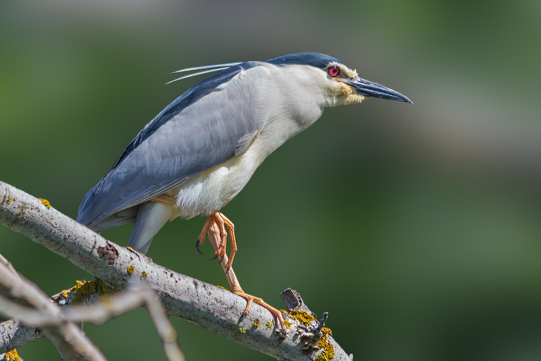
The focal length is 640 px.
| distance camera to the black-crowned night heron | 30.0 inches |
